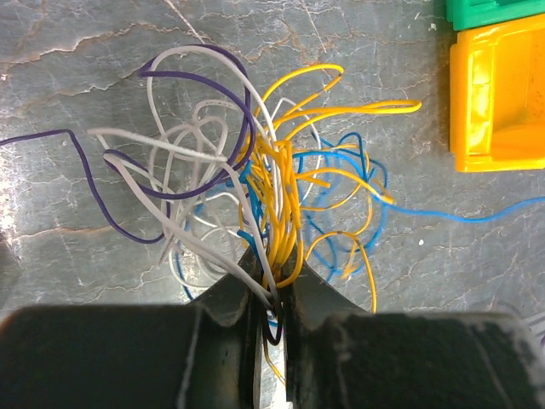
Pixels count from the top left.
Operator: Compute the depth of the point at x=421, y=265 in camera coordinates.
Robot: The z-distance from the camera to the point at x=421, y=265 is 353 mm.
Operator: I'd like to know the distance between the point at x=101, y=115 and the point at x=48, y=311.
Robot: The straight-line distance between the point at x=101, y=115 and the point at x=48, y=311 is 171 mm.
Operator: i need the depth for the point at x=421, y=239
Robot: Judging by eye, the point at x=421, y=239 is 345 mm from the camera.
Operator: Based on this photo, what's the distance between the point at x=375, y=263 and the point at x=509, y=271?
Robot: Between the point at x=375, y=263 and the point at x=509, y=271, the distance is 282 mm.
